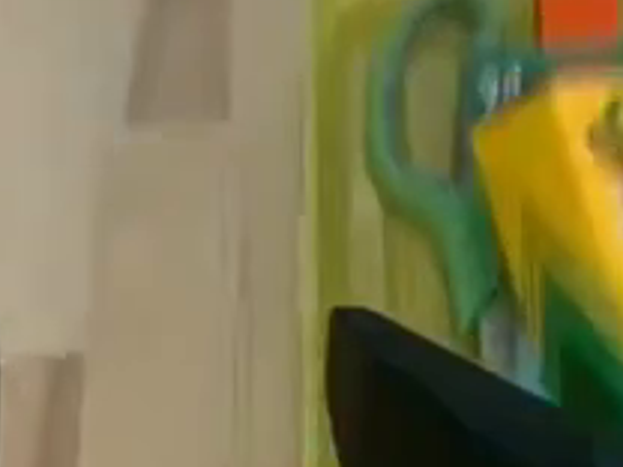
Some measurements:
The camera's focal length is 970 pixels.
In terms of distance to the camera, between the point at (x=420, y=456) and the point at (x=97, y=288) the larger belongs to the point at (x=97, y=288).
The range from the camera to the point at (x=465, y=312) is 26.7 centimeters.
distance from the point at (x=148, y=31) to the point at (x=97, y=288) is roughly 8.5 centimeters
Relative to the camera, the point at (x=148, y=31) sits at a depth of 29.9 centimeters.
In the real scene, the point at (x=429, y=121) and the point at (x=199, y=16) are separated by 7.7 centimeters, point to point.
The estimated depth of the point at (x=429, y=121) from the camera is 28.8 centimeters.
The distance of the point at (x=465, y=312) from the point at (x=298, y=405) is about 4.9 centimeters.
